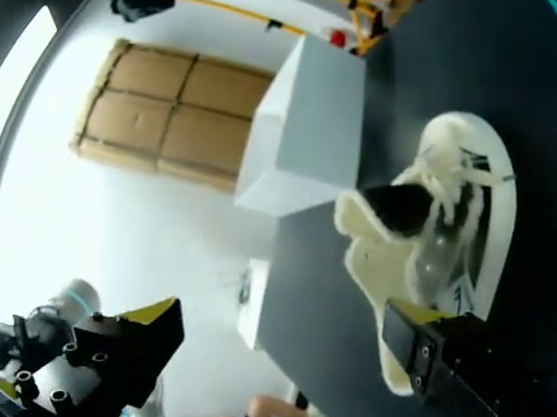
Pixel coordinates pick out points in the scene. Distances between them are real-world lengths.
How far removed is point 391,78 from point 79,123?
1.612m

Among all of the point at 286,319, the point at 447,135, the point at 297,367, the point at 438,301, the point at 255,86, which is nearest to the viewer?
the point at 438,301

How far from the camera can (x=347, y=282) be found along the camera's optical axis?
39.0cm

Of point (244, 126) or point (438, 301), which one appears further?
point (244, 126)

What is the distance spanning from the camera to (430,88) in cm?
29.7

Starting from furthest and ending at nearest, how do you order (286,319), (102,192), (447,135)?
(102,192), (286,319), (447,135)

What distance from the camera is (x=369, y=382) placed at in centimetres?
27.4

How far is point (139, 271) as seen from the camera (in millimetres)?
1417

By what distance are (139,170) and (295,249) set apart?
3.944 feet

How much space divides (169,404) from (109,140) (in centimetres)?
168.4

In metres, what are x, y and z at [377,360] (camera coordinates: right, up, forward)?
(0.118, -0.183, 0.278)

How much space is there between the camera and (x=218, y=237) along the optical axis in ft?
5.177

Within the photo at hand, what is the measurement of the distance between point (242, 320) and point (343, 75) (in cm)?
133.5

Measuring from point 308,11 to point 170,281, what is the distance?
2176 mm

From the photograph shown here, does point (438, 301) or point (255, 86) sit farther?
point (255, 86)

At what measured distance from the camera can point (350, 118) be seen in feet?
1.478

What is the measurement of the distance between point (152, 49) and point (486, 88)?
6.050ft

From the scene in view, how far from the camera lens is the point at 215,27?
169.9 cm

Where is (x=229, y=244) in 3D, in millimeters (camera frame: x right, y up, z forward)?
(-286, -209, 1593)

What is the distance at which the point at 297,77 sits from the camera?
427mm

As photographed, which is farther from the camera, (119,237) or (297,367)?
(119,237)

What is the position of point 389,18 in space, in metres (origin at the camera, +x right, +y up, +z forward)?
(0.874, 1.519, 1.680)

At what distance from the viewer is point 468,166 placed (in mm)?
165
